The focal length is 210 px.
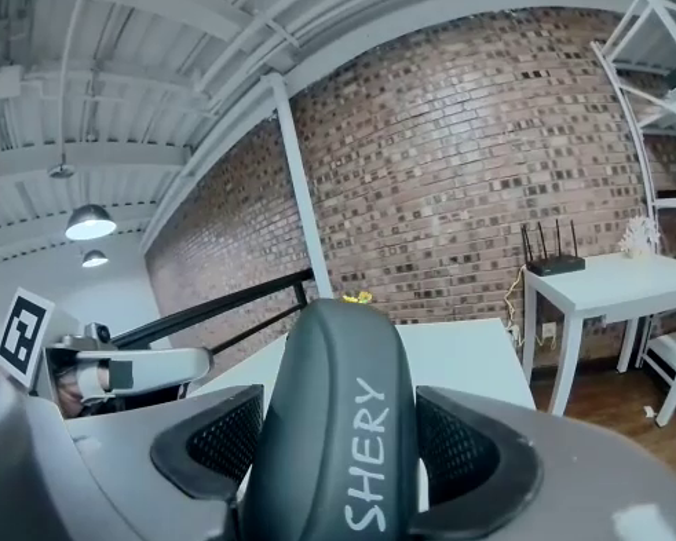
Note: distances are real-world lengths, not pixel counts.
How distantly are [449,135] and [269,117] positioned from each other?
4.716 feet

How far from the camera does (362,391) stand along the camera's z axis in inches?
2.58

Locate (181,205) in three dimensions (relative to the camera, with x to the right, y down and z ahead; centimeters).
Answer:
(-231.4, -100.0, 259.9)

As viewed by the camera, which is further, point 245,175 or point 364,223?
point 245,175

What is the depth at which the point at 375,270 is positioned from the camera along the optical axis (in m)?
1.34

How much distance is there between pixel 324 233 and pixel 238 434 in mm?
1465

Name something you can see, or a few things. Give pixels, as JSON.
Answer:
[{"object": "dark glasses case", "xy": [332, 423]}]

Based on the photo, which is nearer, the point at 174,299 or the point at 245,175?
the point at 245,175

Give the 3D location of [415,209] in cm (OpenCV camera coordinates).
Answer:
(44.6, -35.6, 115.2)

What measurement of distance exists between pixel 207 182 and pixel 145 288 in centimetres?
405.6

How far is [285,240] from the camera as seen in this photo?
1669 millimetres

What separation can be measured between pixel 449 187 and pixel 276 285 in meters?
1.16

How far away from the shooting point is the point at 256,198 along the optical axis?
1759 mm

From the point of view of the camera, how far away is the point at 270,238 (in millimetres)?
1756

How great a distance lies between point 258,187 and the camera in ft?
5.66

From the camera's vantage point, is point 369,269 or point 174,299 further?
point 174,299

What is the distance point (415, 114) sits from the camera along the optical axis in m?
1.03

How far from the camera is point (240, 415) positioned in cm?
6.1
